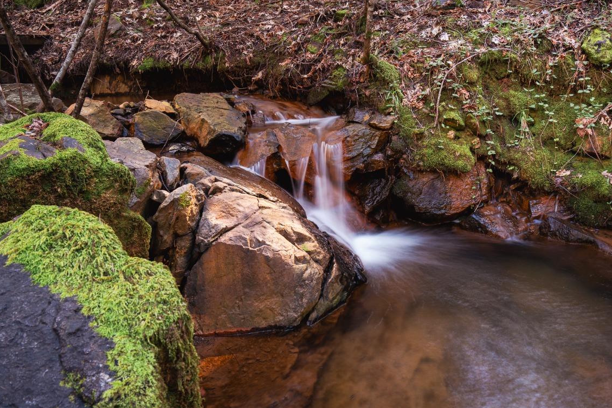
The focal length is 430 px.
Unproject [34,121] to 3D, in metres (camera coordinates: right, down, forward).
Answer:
(-2.21, -0.67, 3.68)

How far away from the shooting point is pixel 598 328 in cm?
406

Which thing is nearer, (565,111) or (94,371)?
(94,371)

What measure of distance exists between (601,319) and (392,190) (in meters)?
3.27

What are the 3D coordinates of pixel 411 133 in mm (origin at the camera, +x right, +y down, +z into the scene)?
(1659, -1100, 6577)

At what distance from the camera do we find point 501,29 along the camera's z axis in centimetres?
718

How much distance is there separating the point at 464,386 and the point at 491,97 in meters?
4.94

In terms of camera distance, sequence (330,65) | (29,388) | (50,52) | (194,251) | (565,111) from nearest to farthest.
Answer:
(29,388), (194,251), (565,111), (330,65), (50,52)

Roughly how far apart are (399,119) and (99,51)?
414 centimetres

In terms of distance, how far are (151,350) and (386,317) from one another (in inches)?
128

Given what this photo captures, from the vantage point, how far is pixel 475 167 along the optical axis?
643cm

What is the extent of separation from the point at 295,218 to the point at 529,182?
3.82 m

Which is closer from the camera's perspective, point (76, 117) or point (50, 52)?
point (76, 117)

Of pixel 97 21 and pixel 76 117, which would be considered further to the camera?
pixel 97 21

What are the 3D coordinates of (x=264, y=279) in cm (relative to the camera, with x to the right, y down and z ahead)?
(-40, 76, 422)

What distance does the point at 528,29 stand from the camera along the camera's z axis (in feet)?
22.9

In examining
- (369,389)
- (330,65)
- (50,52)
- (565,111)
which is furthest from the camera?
(50,52)

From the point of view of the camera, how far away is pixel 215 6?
417 inches

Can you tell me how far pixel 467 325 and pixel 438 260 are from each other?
1.48m

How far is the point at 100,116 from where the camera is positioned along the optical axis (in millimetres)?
6716

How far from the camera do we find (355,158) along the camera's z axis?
6.39 metres

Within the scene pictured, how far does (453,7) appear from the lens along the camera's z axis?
8.12 m

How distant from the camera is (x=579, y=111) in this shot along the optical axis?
633cm
